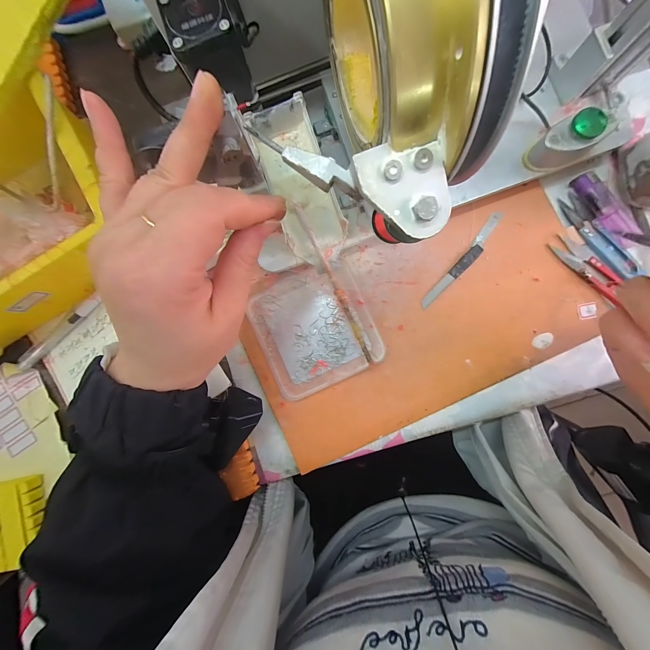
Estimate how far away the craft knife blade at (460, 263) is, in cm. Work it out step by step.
Opposite edges: (501, 215), (425, 309)
Actual size ≈ 11.4 cm
Size in the image = √((501 − 425)² + (309 − 215)²) = 121 px
Focal length ≈ 270 px
Depth = focal length × actual size / size in the image = 270 × 11.4 / 121 = 25.4 cm
